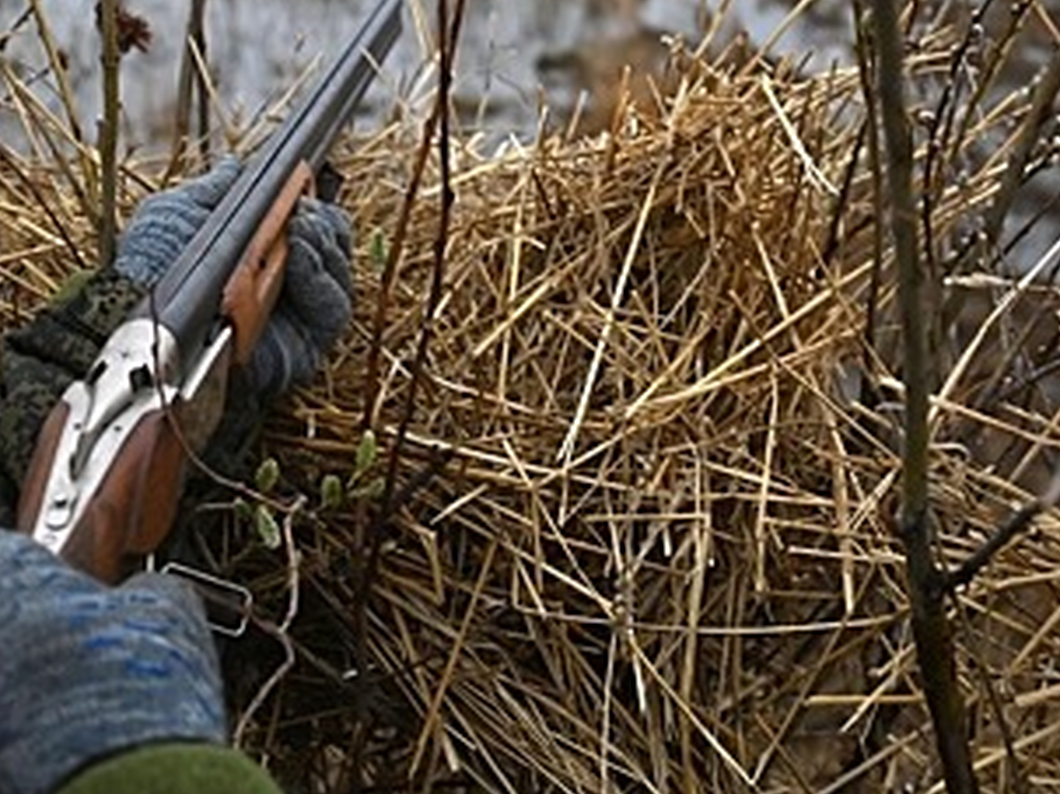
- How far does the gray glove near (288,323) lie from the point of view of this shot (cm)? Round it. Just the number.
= 212
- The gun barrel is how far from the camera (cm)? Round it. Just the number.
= 211
